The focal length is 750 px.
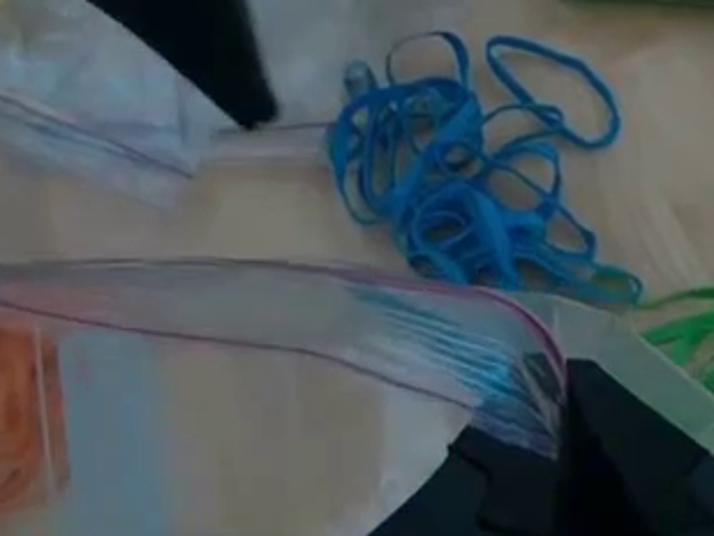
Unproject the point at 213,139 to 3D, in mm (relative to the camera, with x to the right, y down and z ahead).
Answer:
(-66, -61, 372)

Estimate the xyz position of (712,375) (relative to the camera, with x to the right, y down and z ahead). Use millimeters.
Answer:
(136, 41, 270)

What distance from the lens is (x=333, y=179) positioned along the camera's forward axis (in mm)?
352

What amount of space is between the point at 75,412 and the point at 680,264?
0.26 meters

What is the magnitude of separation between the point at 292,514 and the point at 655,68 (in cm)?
25.3

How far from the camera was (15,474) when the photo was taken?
33.3 cm

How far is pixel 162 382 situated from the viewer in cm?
33.5

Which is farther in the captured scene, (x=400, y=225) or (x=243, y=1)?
(x=400, y=225)

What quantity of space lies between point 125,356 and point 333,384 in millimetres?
94

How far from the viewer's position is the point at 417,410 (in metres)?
0.30

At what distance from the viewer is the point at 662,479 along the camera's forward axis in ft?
0.21

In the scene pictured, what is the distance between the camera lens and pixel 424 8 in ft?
1.23

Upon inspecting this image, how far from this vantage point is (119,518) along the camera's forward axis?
12.52 inches

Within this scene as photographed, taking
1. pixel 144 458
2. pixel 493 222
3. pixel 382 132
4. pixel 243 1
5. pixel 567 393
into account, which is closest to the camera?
pixel 567 393

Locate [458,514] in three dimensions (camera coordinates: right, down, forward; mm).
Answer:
(9, 20, 62)

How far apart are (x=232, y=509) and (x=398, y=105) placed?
18.9 centimetres

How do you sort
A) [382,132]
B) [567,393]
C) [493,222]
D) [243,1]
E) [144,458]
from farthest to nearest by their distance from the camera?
1. [382,132]
2. [144,458]
3. [493,222]
4. [243,1]
5. [567,393]

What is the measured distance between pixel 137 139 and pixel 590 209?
8.63 inches

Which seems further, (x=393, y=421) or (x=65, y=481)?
(x=65, y=481)

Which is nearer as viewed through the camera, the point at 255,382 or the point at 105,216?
the point at 255,382

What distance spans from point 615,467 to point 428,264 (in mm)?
251

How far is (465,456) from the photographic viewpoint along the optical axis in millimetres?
73

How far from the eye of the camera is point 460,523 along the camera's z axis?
0.199ft
